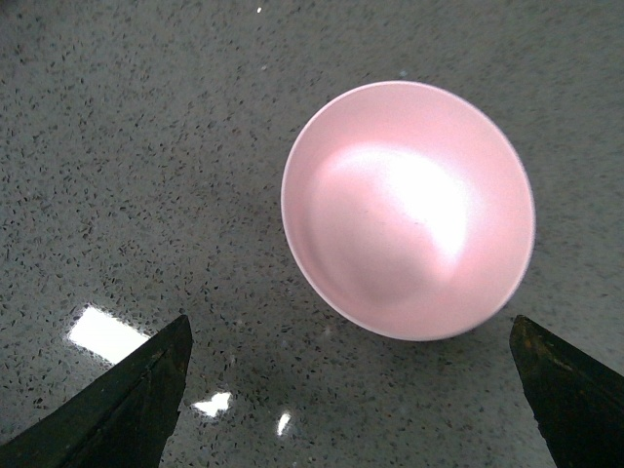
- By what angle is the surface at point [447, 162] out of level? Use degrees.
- 66 degrees.
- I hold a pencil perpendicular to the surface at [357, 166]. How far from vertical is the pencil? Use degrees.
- 32 degrees.
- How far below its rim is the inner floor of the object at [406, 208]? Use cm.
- 4 cm.
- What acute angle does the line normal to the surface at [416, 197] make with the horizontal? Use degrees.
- 86 degrees.
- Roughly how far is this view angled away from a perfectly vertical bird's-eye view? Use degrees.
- 15 degrees.
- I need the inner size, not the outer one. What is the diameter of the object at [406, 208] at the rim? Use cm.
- 11 cm.
